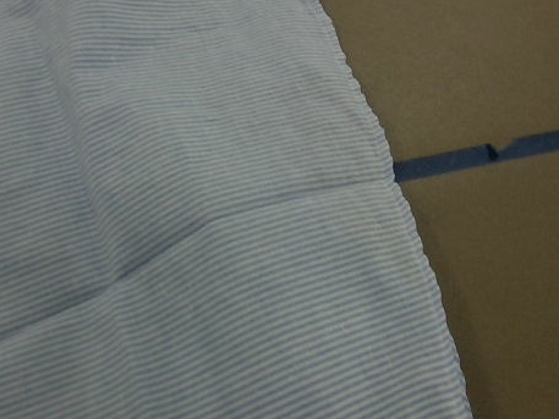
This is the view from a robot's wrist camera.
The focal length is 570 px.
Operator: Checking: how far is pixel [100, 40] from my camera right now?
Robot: 24.5 cm
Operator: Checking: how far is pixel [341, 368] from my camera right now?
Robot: 19.1 cm
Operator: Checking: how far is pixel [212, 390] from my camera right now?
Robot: 19.4 cm
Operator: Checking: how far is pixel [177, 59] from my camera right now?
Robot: 25.2 cm
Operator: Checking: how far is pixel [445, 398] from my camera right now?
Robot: 19.1 cm
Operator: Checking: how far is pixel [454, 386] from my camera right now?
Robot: 19.4 cm
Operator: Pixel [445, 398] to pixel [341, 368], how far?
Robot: 3.7 cm
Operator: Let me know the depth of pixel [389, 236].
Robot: 21.7 cm
